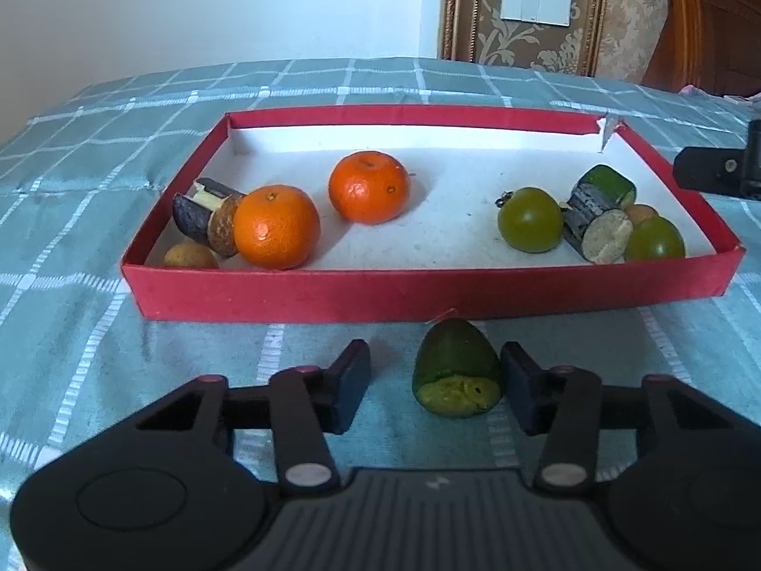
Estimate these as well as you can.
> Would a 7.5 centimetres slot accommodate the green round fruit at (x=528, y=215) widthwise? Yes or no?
Yes
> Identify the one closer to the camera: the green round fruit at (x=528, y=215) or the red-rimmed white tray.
The green round fruit
